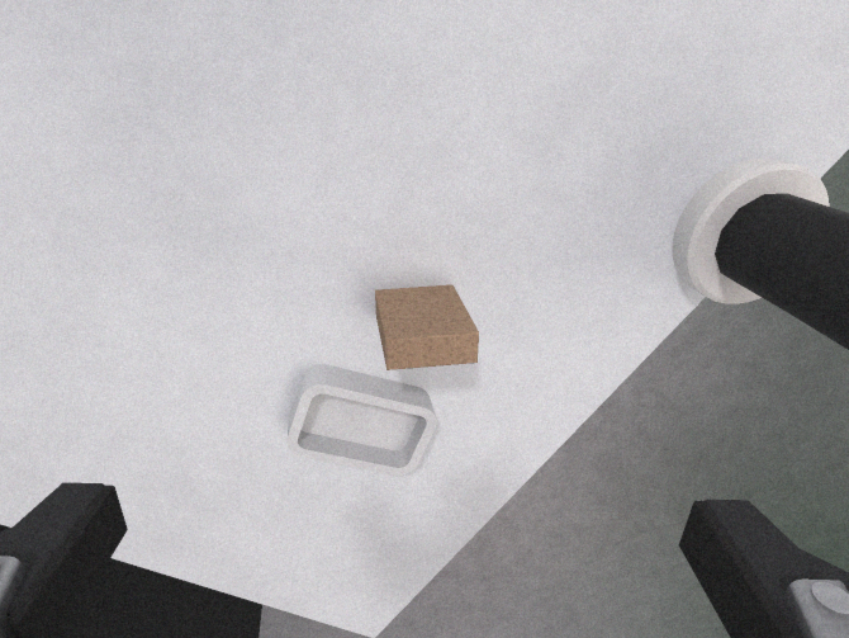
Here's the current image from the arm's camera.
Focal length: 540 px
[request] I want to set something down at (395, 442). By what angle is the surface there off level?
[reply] 1°.
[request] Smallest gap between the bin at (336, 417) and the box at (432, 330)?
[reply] 4 cm.
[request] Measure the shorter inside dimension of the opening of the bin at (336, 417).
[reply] 5 cm.
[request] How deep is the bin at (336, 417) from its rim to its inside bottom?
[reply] 2 cm.
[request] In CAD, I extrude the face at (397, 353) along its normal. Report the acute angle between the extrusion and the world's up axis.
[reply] 0°.
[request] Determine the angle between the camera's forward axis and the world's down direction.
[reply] 28°.
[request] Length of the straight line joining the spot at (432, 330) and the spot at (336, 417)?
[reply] 12 cm.
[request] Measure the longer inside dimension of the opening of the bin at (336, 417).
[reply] 8 cm.
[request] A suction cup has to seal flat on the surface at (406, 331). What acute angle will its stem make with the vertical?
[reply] 89°.
